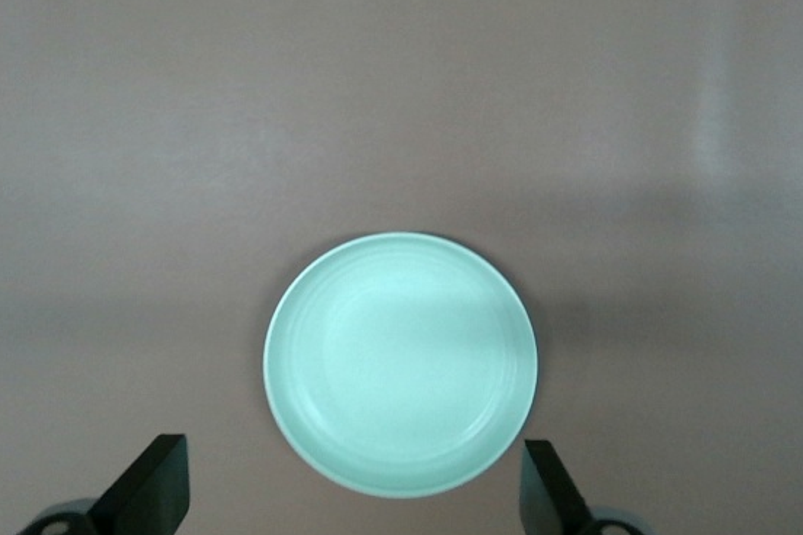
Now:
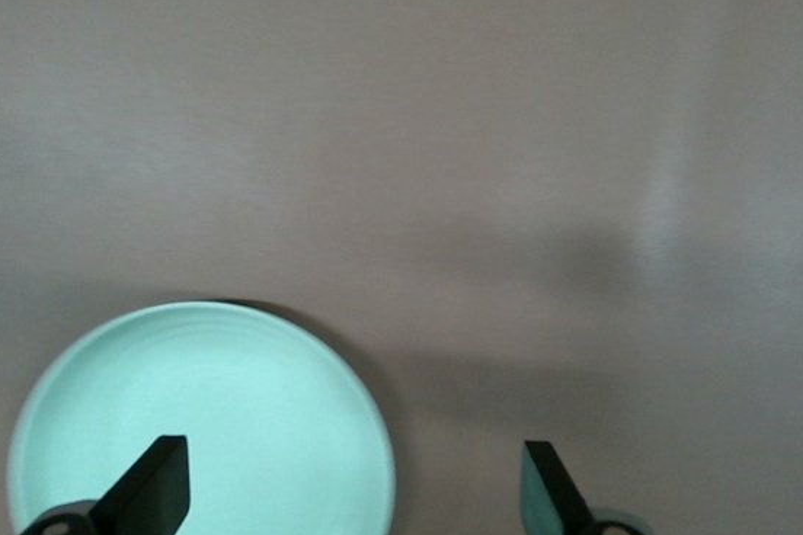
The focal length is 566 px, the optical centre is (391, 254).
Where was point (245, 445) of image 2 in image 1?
[418, 341]
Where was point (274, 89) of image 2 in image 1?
[404, 74]
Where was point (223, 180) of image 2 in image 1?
[376, 148]
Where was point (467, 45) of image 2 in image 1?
[543, 17]
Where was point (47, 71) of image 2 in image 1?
[239, 88]
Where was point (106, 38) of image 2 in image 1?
[278, 56]
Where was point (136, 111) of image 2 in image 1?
[306, 106]
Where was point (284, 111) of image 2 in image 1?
[413, 89]
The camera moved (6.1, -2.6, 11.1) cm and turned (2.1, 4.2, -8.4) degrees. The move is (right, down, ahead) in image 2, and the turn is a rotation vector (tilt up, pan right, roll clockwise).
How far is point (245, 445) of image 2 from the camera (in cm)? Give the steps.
Same point in image 1: (418, 341)
Lens distortion: small
Without the rotation = (418, 341) rotated by (-2.1, -4.2, 8.4) degrees = (362, 362)
Parallax in x = 362 - 245 = 117 px
Pixels from centre = 362 - 391 = -29 px
Depth = (focal length * move right - pixels from centre * move ahead) / parallax = (566 * 6.1 - (-29) * 11.1) / 117 = (3452.6 - (-321.9)) / 117 = 3774.5 / 117 = 32.3 cm
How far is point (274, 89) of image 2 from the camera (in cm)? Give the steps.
Same point in image 1: (404, 74)
Lens distortion: small
Without the rotation = (404, 74) rotated by (-2.1, -4.2, 8.4) degrees = (387, 97)
Parallax in x = 387 - 274 = 113 px
Pixels from centre = 387 - 391 = -4 px
Depth = (focal length * move right - pixels from centre * move ahead) / parallax = (566 * 6.1 - (-4) * 11.1) / 113 = (3452.6 - (-44.4)) / 113 = 3497 / 113 = 30.9 cm
